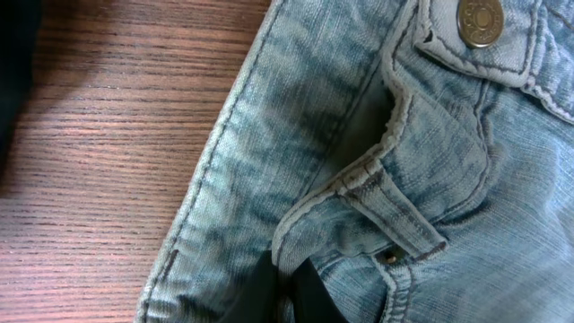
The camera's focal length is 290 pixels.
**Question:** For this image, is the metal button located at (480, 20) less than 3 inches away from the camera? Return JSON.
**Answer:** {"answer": false}

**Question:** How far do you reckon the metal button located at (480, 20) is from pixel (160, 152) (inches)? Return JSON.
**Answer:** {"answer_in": 4.7}

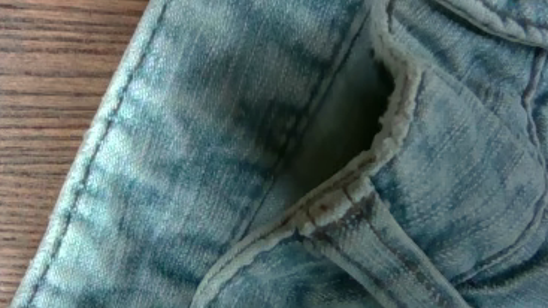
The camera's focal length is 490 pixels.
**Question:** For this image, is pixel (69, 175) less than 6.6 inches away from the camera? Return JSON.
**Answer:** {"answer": true}

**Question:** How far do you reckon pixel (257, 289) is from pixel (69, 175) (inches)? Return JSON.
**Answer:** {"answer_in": 1.9}

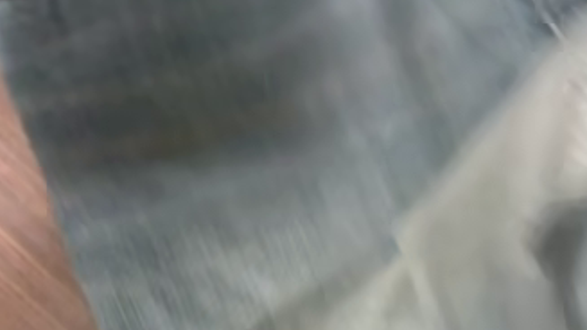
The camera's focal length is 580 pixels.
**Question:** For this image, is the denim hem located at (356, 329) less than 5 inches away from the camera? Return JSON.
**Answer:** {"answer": false}

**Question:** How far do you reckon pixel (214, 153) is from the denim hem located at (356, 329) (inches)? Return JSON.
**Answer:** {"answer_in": 3.2}

